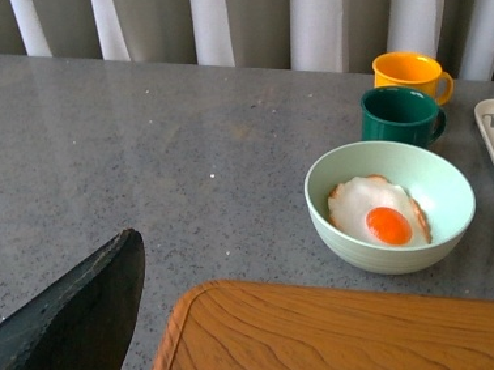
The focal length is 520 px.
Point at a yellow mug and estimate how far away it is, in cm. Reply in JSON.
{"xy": [414, 71], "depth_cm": 60.9}
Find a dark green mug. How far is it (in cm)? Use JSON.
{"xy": [388, 123], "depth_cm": 47.0}
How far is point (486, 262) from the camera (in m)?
0.416
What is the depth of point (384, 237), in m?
0.403
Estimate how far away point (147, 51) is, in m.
0.732
